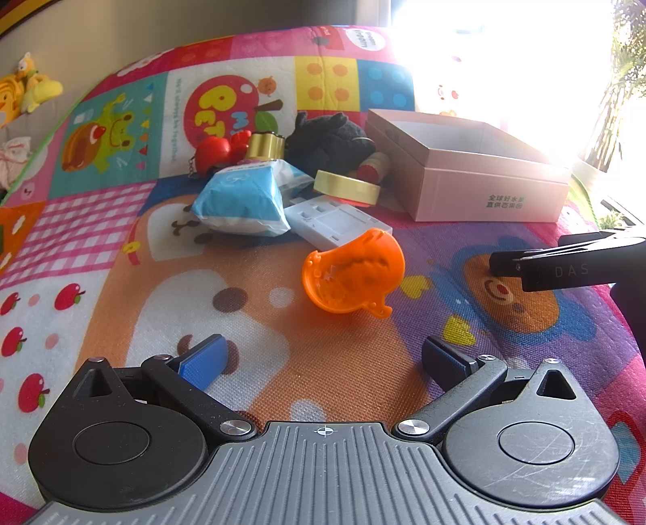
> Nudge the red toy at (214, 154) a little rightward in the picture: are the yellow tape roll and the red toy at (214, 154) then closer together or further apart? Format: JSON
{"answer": "closer together"}
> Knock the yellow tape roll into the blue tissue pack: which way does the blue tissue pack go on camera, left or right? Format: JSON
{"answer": "left"}
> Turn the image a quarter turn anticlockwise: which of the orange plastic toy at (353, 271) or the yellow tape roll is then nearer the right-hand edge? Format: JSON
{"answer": "the orange plastic toy"}
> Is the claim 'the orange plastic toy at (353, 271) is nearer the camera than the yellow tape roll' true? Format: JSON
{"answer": "yes"}
